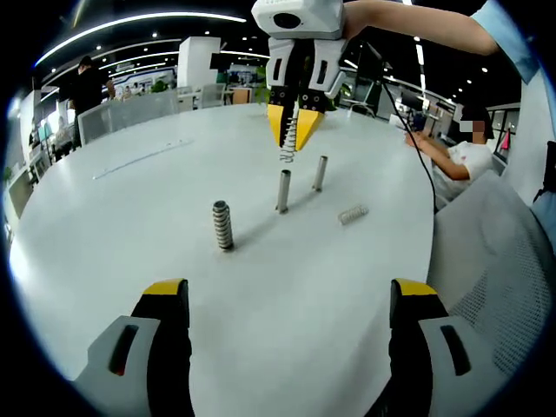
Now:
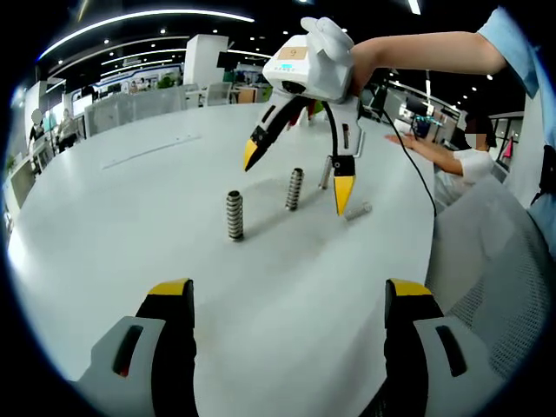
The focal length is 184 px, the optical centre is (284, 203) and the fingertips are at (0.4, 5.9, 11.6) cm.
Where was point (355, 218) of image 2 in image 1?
[351, 220]
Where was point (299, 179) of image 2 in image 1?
[287, 180]
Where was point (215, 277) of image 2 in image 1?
[208, 287]
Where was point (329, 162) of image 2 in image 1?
[322, 164]
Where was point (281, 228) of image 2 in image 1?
[274, 234]
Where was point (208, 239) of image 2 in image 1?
[200, 249]
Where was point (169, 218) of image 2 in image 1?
[160, 228]
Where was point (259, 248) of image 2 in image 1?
[250, 257]
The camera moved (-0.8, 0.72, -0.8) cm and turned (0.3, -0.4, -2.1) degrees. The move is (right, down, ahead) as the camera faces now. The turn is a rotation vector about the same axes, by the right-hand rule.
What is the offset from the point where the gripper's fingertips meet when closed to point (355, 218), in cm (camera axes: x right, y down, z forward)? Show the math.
Same point in image 1: (351, 220)
Lens distortion: small
Corrected for the turn = (351, 220) rotated by (-0.3, 0.4, 2.1) degrees = (352, 223)
Disparity in y = 223 - 218 = 5 px, too small to triangulate
Estimated depth: about 25.6 cm
Right of the camera: about 10.4 cm
Down from the camera: about 2.2 cm
Offset = (right, down, depth) - fingertips = (10.4, 2.2, 25.6) - (0.4, 5.9, 11.6) = (10.0, -3.7, 14.0) cm
Between the fingers? no
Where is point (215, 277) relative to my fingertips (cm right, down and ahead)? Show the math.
Same point in image 1: (208, 287)
Lens distortion: too large to triangulate
Estimated depth: about 15.5 cm
Right of the camera: about -6.6 cm
Down from the camera: about 7.0 cm
Offset = (right, down, depth) - fingertips = (-6.6, 7.0, 15.5) - (0.4, 5.9, 11.6) = (-7.0, 1.1, 3.9) cm
Between the fingers? no
